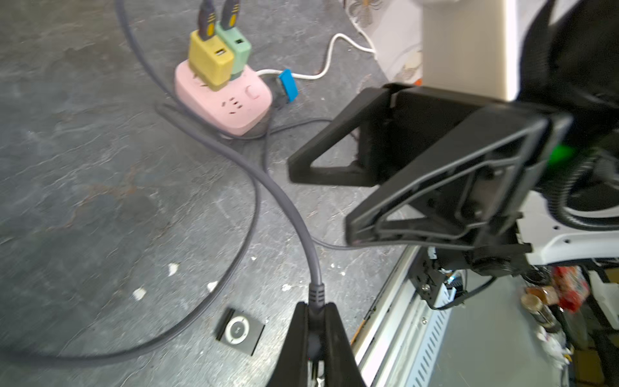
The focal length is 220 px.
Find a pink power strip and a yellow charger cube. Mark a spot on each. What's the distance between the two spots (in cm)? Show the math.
Pink power strip: at (233, 108), depth ≈ 27.0 cm
Yellow charger cube: at (211, 57), depth ≈ 22.6 cm
Offset across the image ≈ 3.5 cm
Depth offset = 27.0 - 22.6 = 4.4 cm
Total distance = sqrt(offset across the image^2 + depth offset^2) = sqrt(3.5^2 + 4.4^2) = 5.6 cm
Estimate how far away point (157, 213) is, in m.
0.22
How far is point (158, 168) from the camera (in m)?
0.23
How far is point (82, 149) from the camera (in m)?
0.20
